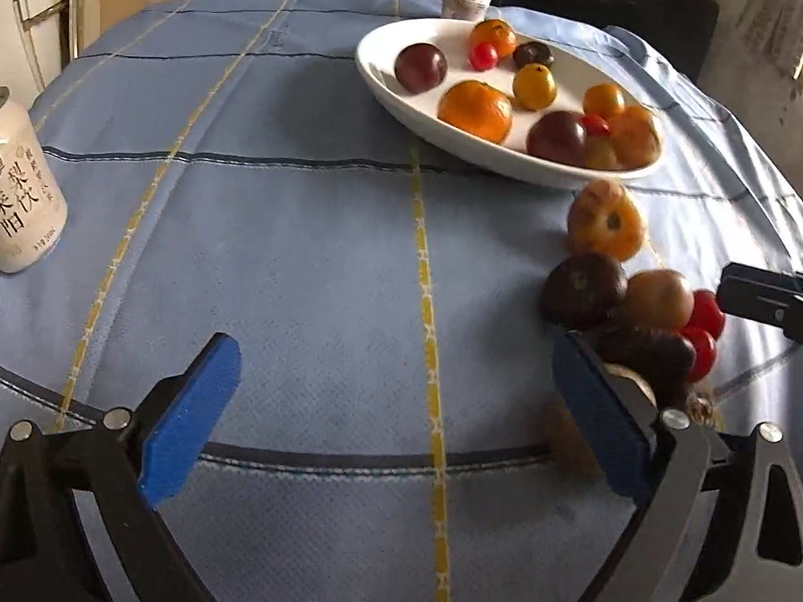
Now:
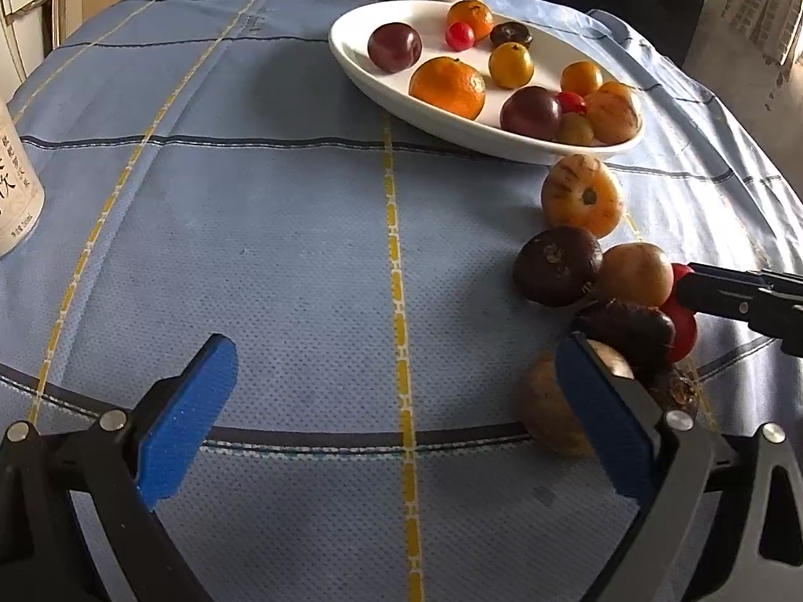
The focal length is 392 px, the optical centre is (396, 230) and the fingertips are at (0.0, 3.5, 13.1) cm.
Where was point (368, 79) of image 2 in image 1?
[395, 101]
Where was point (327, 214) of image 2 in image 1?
[356, 237]
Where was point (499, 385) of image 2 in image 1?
[525, 409]
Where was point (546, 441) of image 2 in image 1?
[569, 462]
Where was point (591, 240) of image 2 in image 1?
[616, 266]
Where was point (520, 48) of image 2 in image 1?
[543, 70]
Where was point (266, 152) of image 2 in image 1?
[294, 172]
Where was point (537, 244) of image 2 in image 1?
[564, 271]
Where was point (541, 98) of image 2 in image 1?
[567, 124]
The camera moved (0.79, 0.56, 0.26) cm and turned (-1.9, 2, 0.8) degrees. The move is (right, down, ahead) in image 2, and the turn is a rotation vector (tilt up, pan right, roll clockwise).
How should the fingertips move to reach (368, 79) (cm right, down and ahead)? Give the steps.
In image 1: (395, 101)
Lens distortion: too large to triangulate
Depth by eye ≈ 21.5 cm
Right of the camera ≈ -1.6 cm
Down from the camera ≈ -8.7 cm
From the fingertips = (right, down, depth) - fingertips = (-1.6, -8.7, 21.5) - (0.0, 3.5, 13.1) = (-1.6, -12.2, 8.4) cm
If I closed now, would that point be between the fingertips? no
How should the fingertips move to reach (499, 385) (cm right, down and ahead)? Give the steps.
In image 1: (525, 409)
Lens distortion: too large to triangulate
Depth by eye ≈ 14.5 cm
Right of the camera ≈ 4.2 cm
Down from the camera ≈ 6.3 cm
From the fingertips = (right, down, depth) - fingertips = (4.2, 6.3, 14.5) - (0.0, 3.5, 13.1) = (4.2, 2.8, 1.4) cm
If I closed now, would that point be between the fingertips? no
